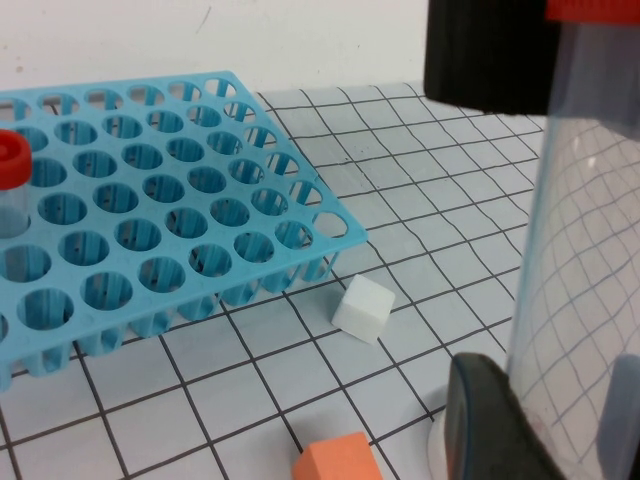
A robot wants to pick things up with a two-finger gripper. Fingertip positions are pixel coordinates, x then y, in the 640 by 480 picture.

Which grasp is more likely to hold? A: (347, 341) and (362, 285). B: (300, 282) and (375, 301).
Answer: A

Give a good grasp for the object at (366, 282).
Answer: [[325, 296], [393, 332]]

